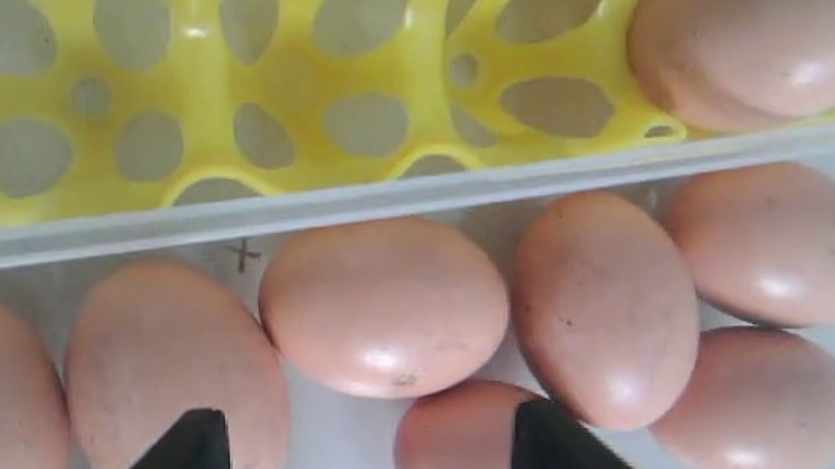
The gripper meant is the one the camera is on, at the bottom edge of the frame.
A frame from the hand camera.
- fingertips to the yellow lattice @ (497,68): 0.114 m.
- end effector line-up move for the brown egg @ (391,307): Right 0.006 m and up 0.003 m.
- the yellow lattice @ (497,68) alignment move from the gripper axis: Right 0.034 m and up 0.047 m.
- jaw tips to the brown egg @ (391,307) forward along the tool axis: 0.050 m.
